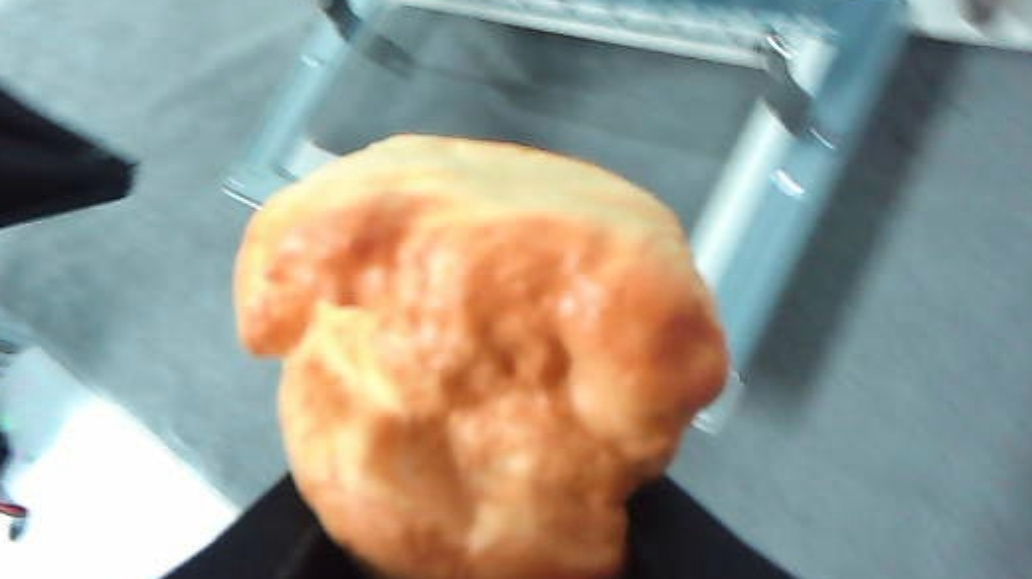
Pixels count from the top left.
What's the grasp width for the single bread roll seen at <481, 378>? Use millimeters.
46 millimeters
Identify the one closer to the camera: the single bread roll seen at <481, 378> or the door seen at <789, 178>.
The single bread roll
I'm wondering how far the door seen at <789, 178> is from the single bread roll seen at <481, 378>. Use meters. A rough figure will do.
0.26 meters
